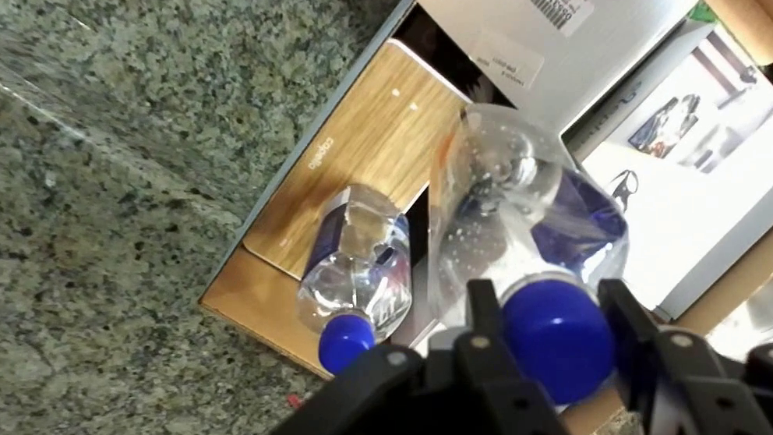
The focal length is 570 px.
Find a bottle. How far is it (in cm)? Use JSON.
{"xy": [355, 296], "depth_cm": 33.7}
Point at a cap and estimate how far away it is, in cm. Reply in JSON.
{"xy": [556, 329], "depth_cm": 14.3}
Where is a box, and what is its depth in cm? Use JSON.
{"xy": [248, 296], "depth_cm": 42.4}
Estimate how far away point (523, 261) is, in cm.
17.8
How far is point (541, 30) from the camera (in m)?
0.396
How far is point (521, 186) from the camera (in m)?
0.196
